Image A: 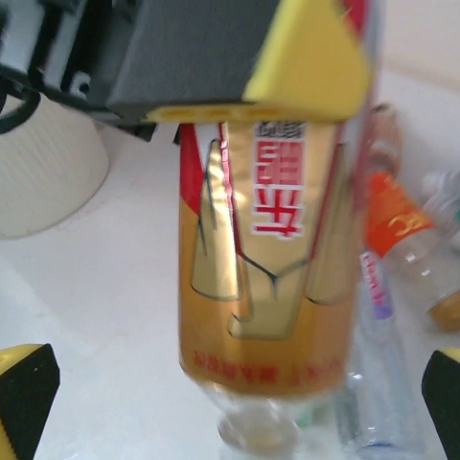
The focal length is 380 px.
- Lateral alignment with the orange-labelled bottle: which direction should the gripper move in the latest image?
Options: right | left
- right
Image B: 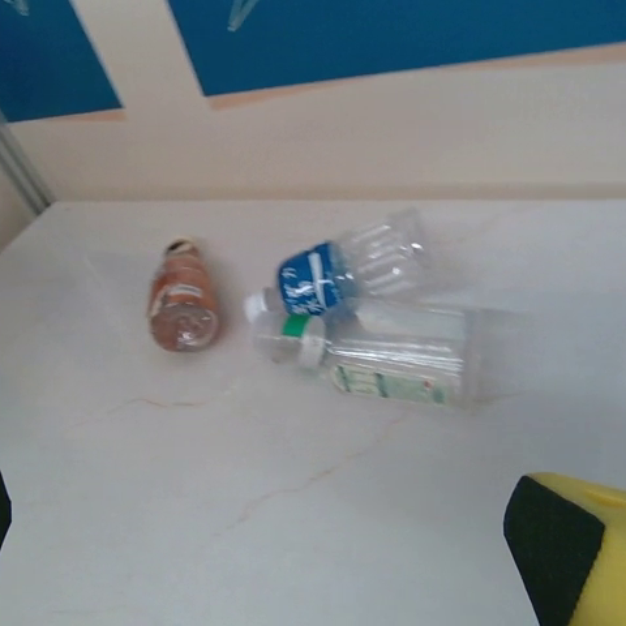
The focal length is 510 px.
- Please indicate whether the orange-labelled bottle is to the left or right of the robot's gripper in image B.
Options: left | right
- left
